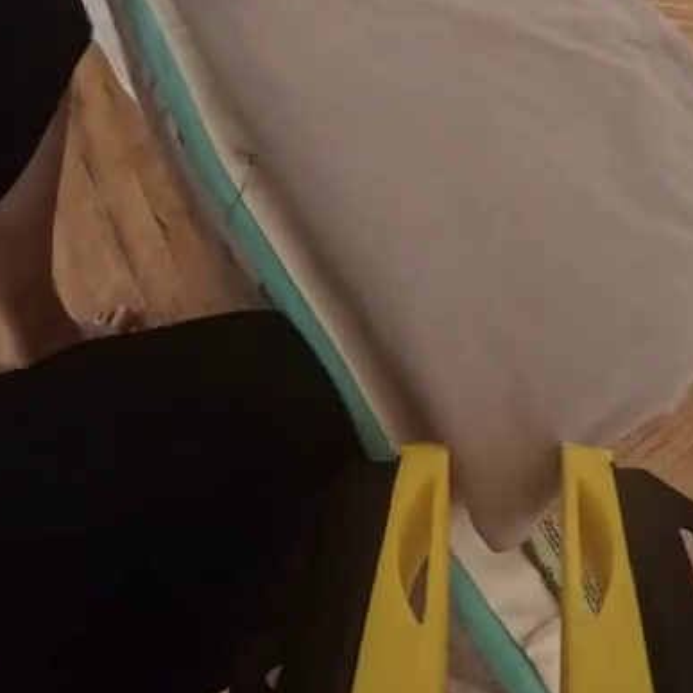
Q: Between the spot at pixel x=321, y=668 and the spot at pixel x=145, y=253, which is nearer the lens?
A: The spot at pixel x=321, y=668.
Q: Straight-line distance, the spot at pixel x=120, y=299 to the spot at pixel x=631, y=604? No need to be exact. Spell it out.
A: Ninety-one centimetres.
Q: Where along the depth axis is the spot at pixel x=181, y=482, counting from the camera? No need to be exact. Spell it out.
A: Seventeen centimetres.
Q: Is the spot at pixel x=256, y=384 nearer the camera than the spot at pixel x=120, y=299 is?
A: Yes.
Q: Taking depth into account, what's the distance between the spot at pixel x=181, y=482 and the spot at pixel x=321, y=668? No need to be exact. Spell it out.
A: Twelve centimetres.
Q: How far does the spot at pixel x=631, y=604 lie from the point of view of this shot? No need to be exact. Spell it out.
A: Six centimetres.
Q: What's the range from the camera to the spot at pixel x=525, y=677? No need to be exact. Spell it out.
A: Sixteen centimetres.
Q: In three-dimensional space, how far apart are the spot at pixel x=525, y=677 and the spot at pixel x=145, y=253? No need to be exact. Spell it out.
A: Eighty-nine centimetres.
